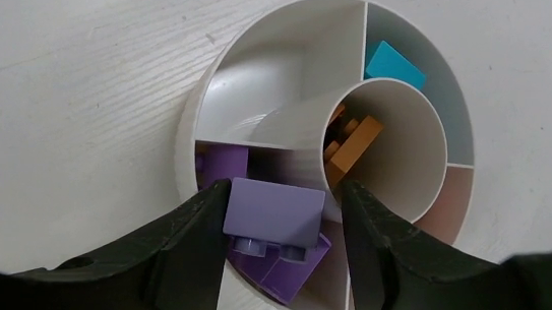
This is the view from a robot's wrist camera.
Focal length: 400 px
the brown lego at (370, 128) offset from gripper (L/R) - right by 4cm
claw tip to the purple lego at (268, 212) distance - 2cm
the brown lego at (370, 128) offset from the gripper tips along pointing direction - 4cm
